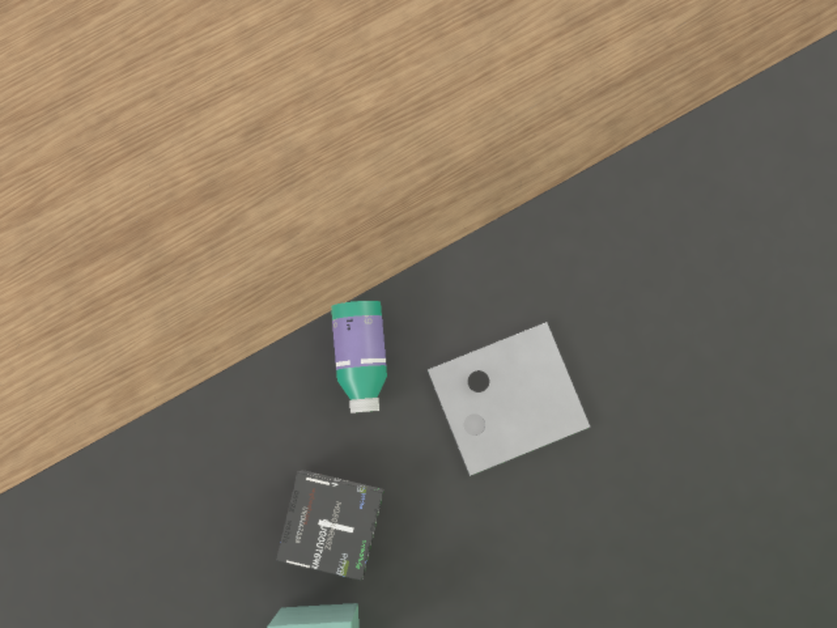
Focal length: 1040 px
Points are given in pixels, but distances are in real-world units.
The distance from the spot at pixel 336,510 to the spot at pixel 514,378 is 229 millimeters.
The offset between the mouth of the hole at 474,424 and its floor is 7 millimeters.
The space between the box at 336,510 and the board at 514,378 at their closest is 88 millimeters.
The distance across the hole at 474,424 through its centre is 23 millimeters.
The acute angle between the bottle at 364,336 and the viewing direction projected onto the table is 4 degrees.
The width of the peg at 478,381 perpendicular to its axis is 23 millimeters.
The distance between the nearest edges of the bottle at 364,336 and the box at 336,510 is 69 millimeters.
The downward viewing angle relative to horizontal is 84 degrees.
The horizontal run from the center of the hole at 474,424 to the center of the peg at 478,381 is 45 millimeters.
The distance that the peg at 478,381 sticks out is 9 millimeters.
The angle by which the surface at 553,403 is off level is 0 degrees.
